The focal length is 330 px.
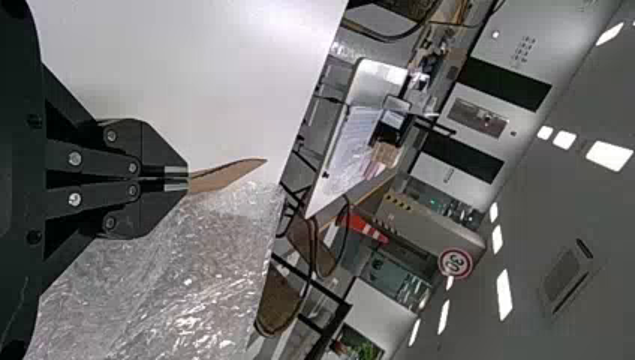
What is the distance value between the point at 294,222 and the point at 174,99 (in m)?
1.72

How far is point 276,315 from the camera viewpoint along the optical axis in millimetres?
1639

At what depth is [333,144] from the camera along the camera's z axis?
1.08 m

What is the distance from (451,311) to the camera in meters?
7.34

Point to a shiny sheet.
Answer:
(172, 278)

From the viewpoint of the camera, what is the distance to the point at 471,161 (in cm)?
975.0

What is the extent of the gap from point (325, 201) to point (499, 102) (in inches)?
376.87

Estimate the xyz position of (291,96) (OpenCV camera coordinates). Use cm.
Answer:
(-4.1, -12.8, 50.5)

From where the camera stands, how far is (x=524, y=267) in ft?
15.53

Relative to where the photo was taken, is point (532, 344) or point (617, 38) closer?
point (532, 344)

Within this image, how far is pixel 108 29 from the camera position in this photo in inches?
9.89

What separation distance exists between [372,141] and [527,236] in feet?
16.85

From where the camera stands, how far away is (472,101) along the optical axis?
944.2 centimetres

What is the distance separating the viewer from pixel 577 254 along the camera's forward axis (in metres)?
3.50

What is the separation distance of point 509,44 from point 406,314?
324.58 inches

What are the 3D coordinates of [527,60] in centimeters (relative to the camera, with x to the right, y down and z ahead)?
(563.0, -316.6, 860.8)

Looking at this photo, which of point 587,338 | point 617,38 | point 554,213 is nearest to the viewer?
point 587,338

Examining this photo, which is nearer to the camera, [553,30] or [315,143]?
[315,143]
